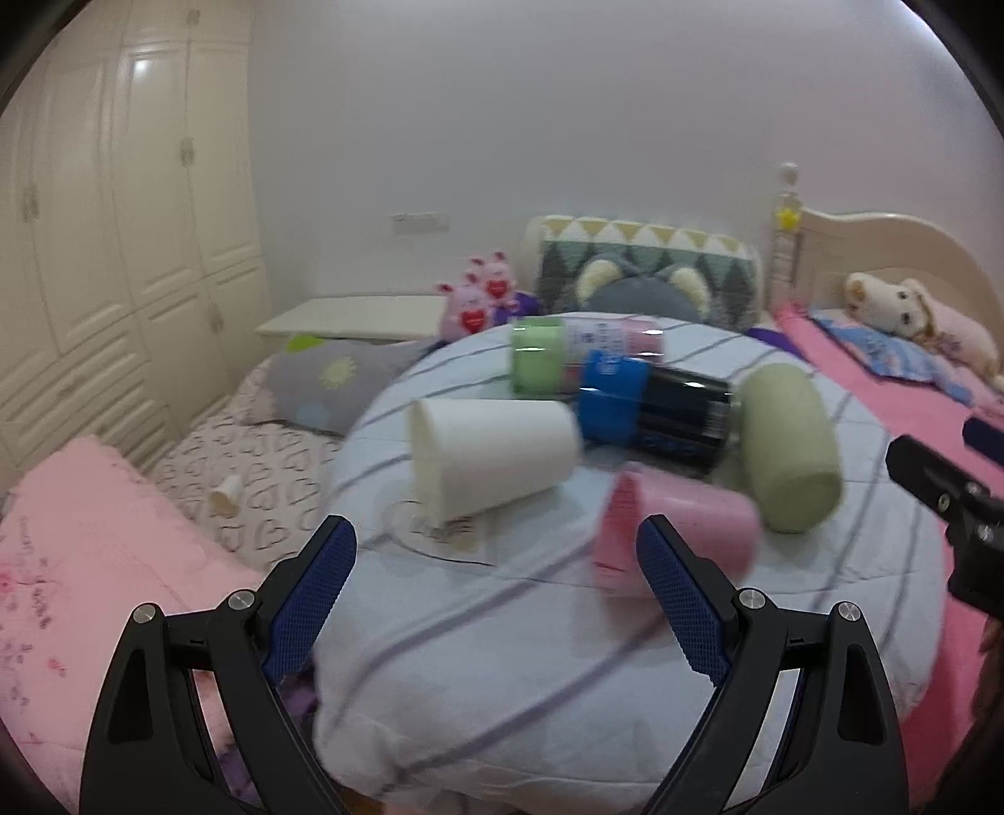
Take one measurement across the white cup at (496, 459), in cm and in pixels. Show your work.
True span ≈ 5.9 cm
Endpoints: (490, 399), (501, 506)
Apparent span = √((501 − 490)² + (506 − 399)²) = 108 px
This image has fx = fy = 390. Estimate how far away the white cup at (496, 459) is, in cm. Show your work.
Distance from the camera = focal length × true span / apparent span = 390 × 5.9 / 108 = 21.3 cm
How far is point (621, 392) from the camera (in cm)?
24.7
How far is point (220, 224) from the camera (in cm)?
131.0
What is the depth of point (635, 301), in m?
0.90
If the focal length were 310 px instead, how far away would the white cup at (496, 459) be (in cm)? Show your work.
Distance from the camera = focal length × true span / apparent span = 310 × 5.9 / 108 = 16.9 cm
